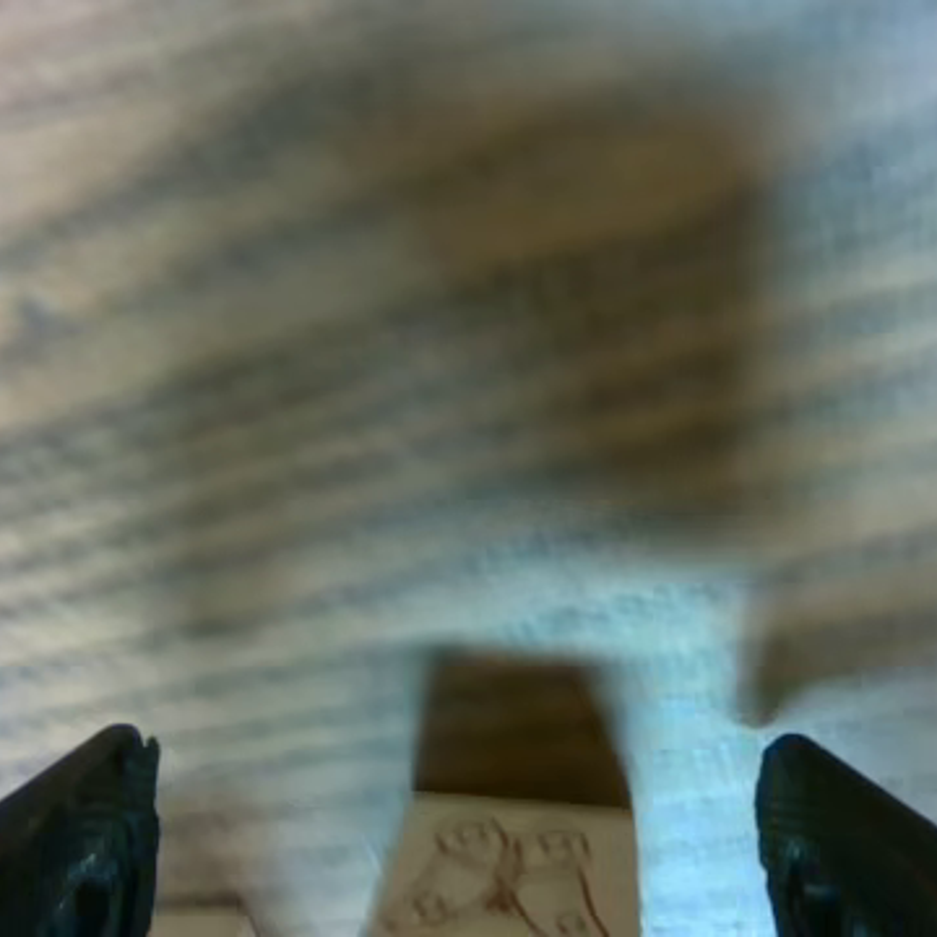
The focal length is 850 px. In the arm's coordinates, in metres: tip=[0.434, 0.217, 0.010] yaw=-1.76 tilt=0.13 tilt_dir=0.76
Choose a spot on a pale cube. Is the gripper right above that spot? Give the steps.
Pale cube: pixel (501, 881)
Where the gripper would land: (490, 697)
Gap right in the picture ≈ 0.003 m
Gap up in the picture ≈ -0.015 m
Picture right, in the arm's axes = (cos(yaw), sin(yaw)) = (cos(-1.76), sin(-1.76)) = (-0.188, -0.982)
Picture up, in the arm's axes = (-sin(yaw), cos(yaw)) = (0.982, -0.188)
Move = gap right × picture right + gap up × picture up = 0.003 × (-0.188, -0.982) + (-0.015) × (0.982, -0.188) = (-0.015, 0.000) m
New position = tip + move = (0.434, 0.217) + (-0.015, 0.000) = (0.419, 0.217) m
Distance to move = √((-0.015)² + 0.000²) = 0.015 m
Lined up (within 0.02 m)? 0.015 < 0.02, so yes
